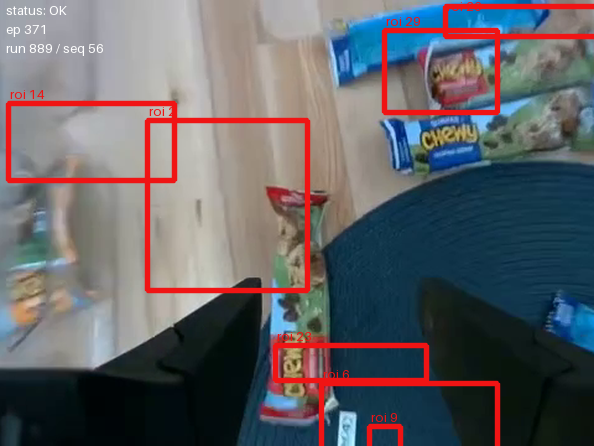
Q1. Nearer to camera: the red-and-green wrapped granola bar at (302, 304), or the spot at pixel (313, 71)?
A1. The red-and-green wrapped granola bar at (302, 304)

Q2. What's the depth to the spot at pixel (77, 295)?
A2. ~22.9 cm

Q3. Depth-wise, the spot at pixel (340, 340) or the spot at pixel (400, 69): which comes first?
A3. The spot at pixel (340, 340)

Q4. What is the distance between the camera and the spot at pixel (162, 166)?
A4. ~25.7 cm

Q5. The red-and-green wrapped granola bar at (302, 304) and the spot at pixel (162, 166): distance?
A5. ~12.6 cm

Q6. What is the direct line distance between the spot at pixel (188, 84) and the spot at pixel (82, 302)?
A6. ~15.2 cm

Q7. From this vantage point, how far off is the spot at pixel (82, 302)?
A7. ~23.4 cm

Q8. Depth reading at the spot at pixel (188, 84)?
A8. ~26.7 cm

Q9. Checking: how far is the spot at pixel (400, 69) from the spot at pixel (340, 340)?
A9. ~17.4 cm

